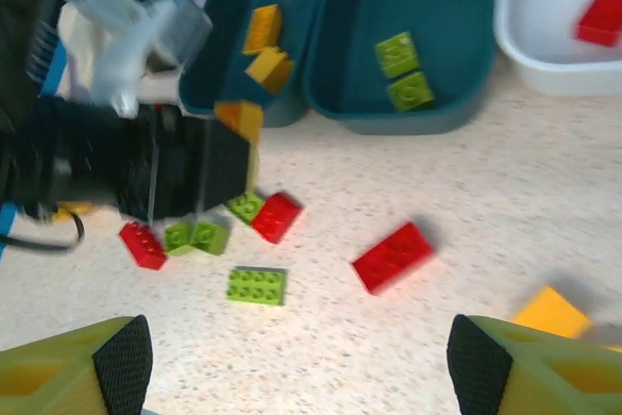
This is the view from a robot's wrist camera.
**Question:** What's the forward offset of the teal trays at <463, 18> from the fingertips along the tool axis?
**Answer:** 14.3 inches forward.

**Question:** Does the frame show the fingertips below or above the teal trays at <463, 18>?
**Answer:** The fingertips appear below the teal trays at <463, 18> in the frame.

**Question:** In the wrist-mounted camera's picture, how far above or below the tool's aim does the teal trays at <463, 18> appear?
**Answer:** Roughly 1.4 inches up.

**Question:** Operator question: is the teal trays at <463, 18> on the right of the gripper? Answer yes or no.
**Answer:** Yes

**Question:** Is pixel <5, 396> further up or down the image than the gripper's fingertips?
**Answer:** In the image, pixel <5, 396> appears further down.

